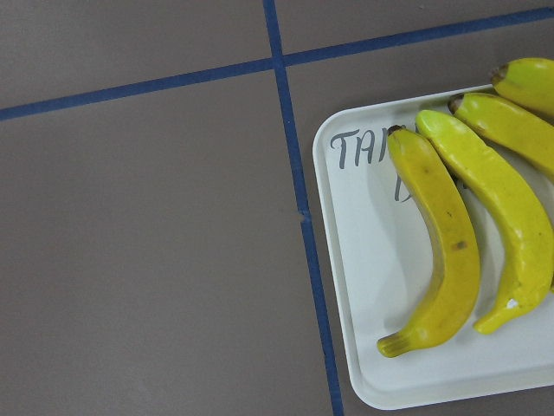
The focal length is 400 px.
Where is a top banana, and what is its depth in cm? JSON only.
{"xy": [524, 81], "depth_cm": 30.6}
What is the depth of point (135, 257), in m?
0.36
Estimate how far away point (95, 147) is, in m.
0.36
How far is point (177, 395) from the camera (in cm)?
37.4
